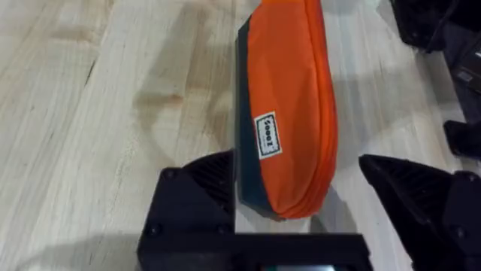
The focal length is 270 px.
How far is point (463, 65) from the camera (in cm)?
39.5
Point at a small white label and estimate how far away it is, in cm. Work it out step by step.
Position in the image: (269, 147)
Endpoints: (263, 114), (271, 156)
Size in the image = sqrt((271 - 263)**2 + (156 - 114)**2) = 43 px
Physical size ~ 3.6 cm
Depth = focal length * physical size / size in the image = 270 * 3.6 / 43 = 22.6 cm
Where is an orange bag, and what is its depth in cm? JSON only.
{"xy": [286, 82], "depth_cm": 20.9}
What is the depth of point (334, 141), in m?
0.178
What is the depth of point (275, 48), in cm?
23.0
